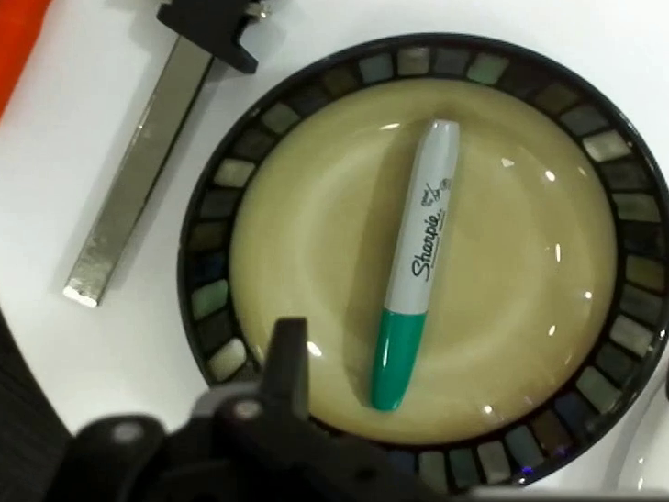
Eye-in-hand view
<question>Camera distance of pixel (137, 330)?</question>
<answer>It's 0.332 metres away.</answer>
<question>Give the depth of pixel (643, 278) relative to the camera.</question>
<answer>Close to 0.284 metres.</answer>
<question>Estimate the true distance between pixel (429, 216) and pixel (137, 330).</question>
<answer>0.157 metres or so.</answer>
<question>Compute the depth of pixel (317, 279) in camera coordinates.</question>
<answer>Approximately 0.304 metres.</answer>
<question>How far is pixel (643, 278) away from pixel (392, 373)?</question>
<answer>I'd say 0.115 metres.</answer>
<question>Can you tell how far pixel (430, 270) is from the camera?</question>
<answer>It's 0.279 metres away.</answer>
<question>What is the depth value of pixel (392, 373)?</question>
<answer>It's 0.290 metres away.</answer>
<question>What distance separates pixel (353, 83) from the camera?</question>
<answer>0.262 metres or so.</answer>
